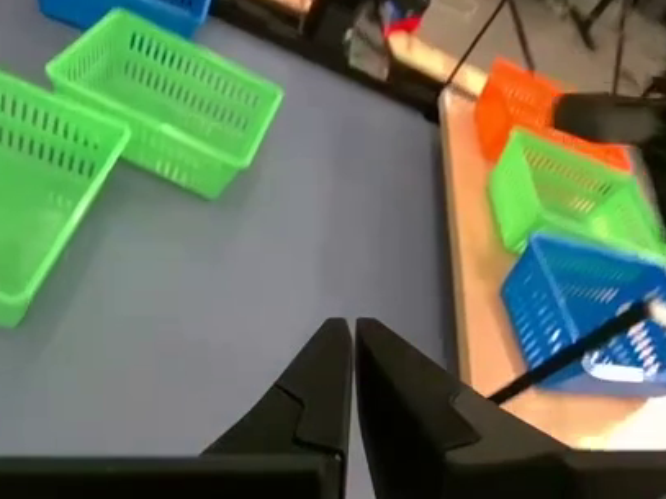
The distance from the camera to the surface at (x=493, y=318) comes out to 40.4 centimetres.
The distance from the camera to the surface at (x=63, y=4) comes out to 45.1 centimetres.
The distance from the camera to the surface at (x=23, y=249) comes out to 32.1 centimetres.
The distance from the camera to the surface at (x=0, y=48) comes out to 41.6 centimetres.
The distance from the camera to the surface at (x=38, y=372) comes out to 28.4 centimetres.
